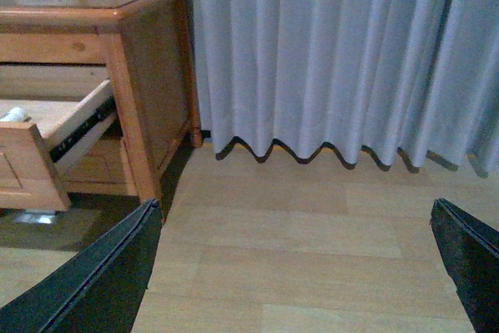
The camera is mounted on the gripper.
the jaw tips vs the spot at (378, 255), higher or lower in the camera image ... higher
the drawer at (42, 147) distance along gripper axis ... 27.1 cm
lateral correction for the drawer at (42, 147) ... left
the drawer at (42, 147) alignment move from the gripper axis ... 28.9 cm to the left and 14.7 cm down
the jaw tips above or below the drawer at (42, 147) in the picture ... below
